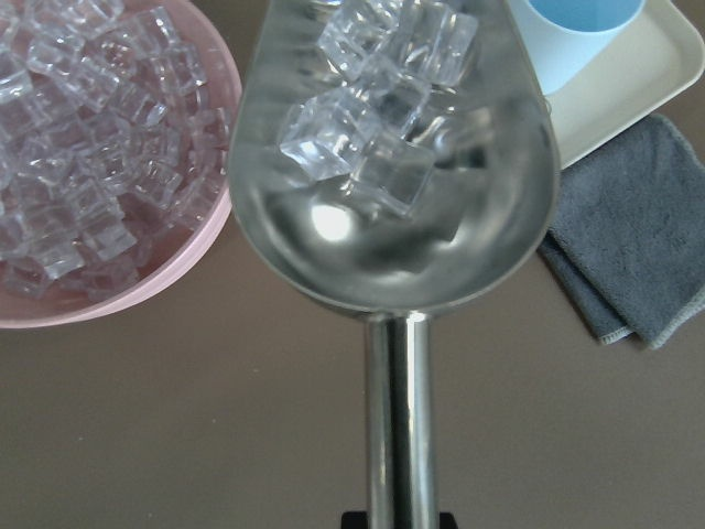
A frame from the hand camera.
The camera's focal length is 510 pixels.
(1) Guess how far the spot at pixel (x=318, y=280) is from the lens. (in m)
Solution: 0.127 meters
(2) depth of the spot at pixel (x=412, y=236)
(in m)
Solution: 0.133 meters
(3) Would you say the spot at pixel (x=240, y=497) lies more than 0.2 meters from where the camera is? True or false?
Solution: true
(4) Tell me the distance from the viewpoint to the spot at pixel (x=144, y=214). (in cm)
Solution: 30.1 centimeters
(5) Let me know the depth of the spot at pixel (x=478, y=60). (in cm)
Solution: 15.2 centimeters
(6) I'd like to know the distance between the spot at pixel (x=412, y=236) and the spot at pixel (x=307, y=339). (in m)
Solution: 0.208 meters
